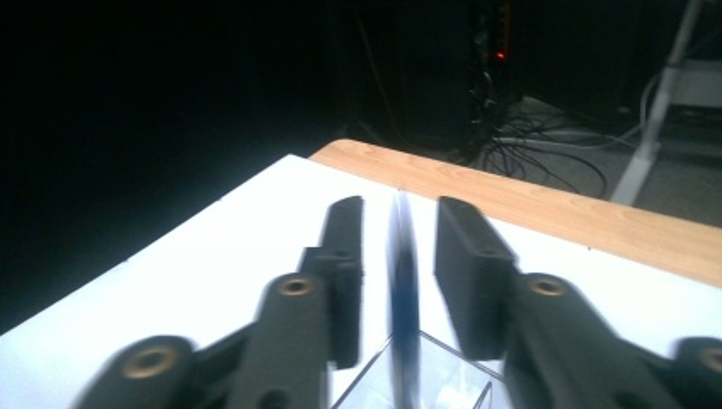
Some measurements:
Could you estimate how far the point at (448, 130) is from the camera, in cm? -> Roughly 159.9 cm.
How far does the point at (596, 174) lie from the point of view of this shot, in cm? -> About 144.6 cm.
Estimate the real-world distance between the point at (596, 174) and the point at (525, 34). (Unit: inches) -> Approximately 27.2 in.
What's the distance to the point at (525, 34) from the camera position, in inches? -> Roughly 64.2 in.
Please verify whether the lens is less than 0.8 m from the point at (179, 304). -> yes
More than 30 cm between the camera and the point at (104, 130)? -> yes
